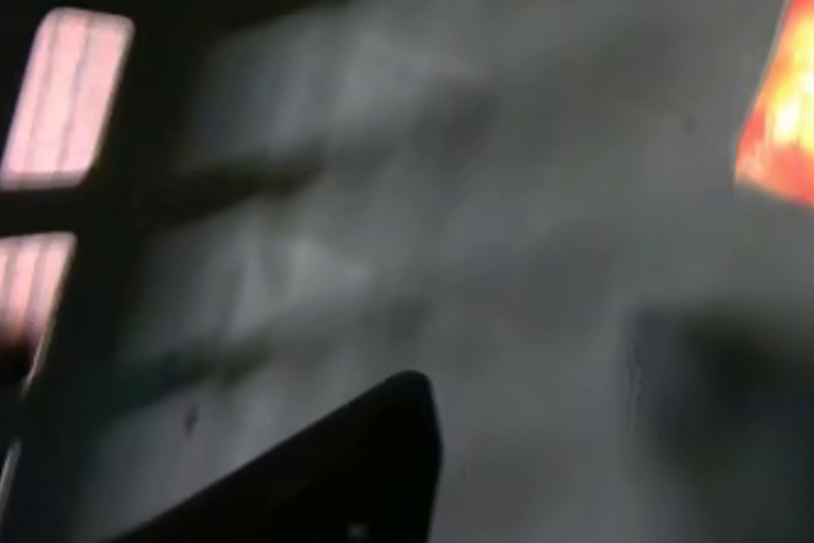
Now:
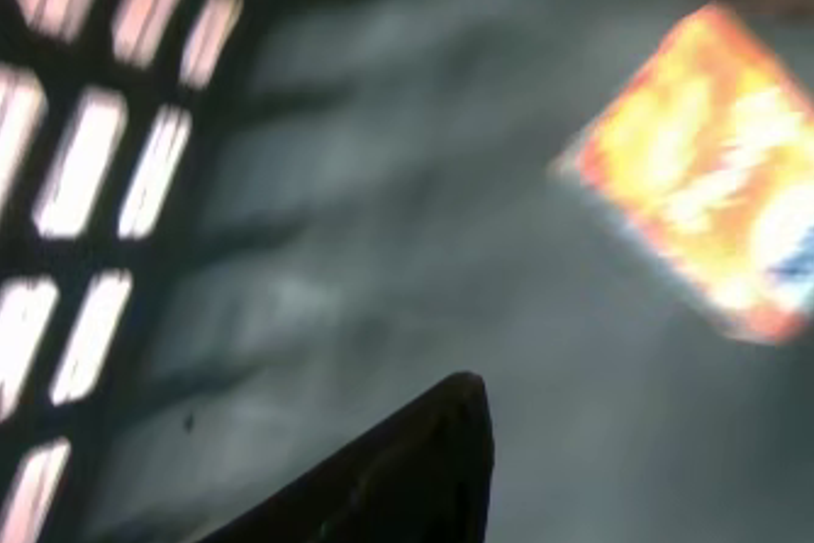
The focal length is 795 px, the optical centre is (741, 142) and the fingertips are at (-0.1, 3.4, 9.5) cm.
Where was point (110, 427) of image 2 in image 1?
[86, 422]
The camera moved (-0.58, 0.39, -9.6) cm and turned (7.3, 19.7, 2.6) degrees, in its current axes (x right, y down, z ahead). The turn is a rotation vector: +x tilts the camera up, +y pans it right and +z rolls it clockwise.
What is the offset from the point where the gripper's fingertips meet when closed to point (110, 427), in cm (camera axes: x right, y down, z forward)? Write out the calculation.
In image 1: (86, 422)
Lens distortion: small
With the camera's turn undone = (86, 422) rotated by (-7.3, -19.7, -2.6) degrees = (-666, 790)
Disparity in x = -666 − 110 = -776 px
Pixels from centre = -666 − 741 = -1407 px
Depth = (focal length × move right − pixels from centre × move ahead) / disparity = (795 × (-0.58) − (-1407) × (-9.6)) / (-776) = (-461.1 − 13507.2) / (-776) = -13968.3 / (-776) = 18.0 cm
Right of the camera ≈ -14.5 cm
Down from the camera ≈ 6.6 cm
Offset = (right, down, depth) − fingertips = (-14.5, 6.6, 18.0) − (-0.1, 3.4, 9.5) = (-14.4, 3.2, 8.5) cm
Between the fingers? no
